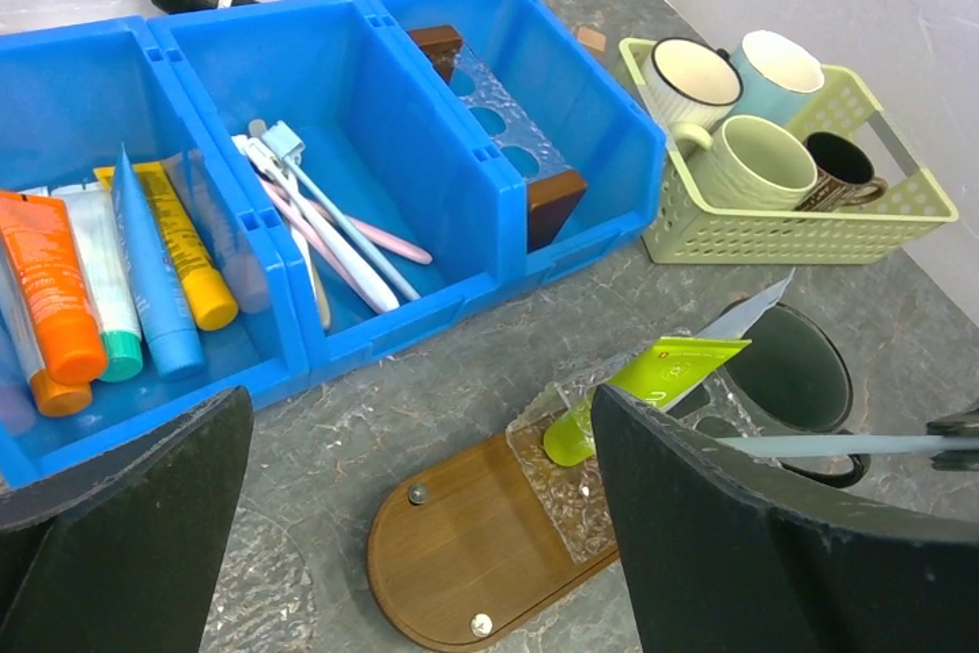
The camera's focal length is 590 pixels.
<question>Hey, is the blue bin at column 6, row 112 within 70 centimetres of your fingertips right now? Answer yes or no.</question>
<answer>Yes</answer>
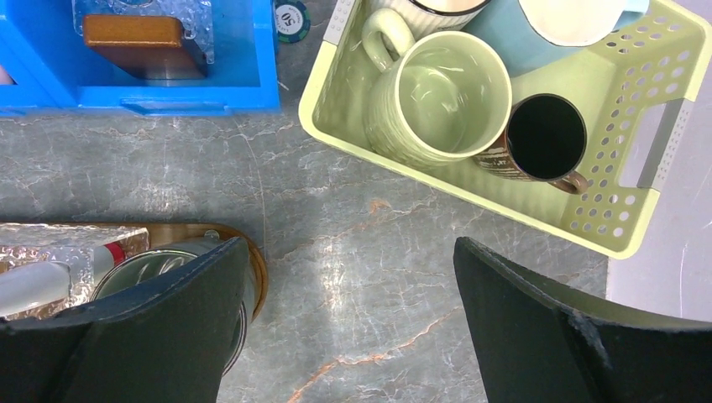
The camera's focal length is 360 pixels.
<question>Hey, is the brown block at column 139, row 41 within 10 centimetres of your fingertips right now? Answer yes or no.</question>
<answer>No</answer>
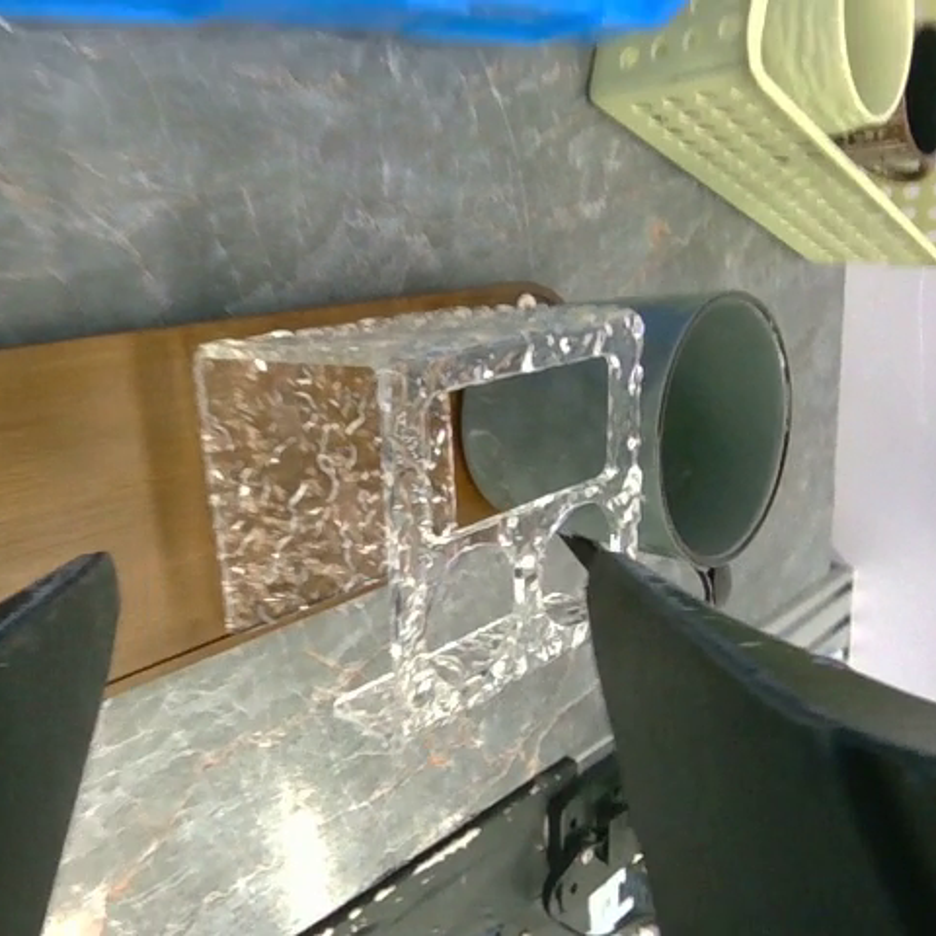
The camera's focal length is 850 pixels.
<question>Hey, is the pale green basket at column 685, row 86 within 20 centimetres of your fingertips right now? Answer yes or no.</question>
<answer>No</answer>
